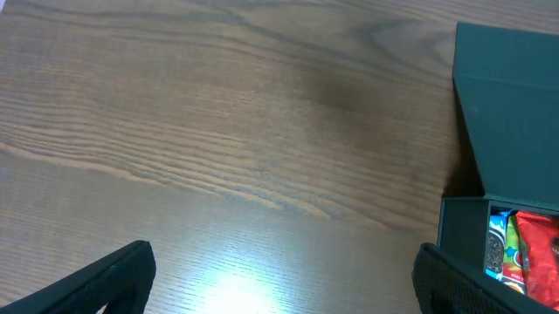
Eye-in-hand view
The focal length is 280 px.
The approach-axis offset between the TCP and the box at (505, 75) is 312mm.
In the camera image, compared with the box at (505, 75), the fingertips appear lower.
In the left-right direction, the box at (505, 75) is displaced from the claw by 297mm to the right.
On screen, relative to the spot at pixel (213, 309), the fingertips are higher.
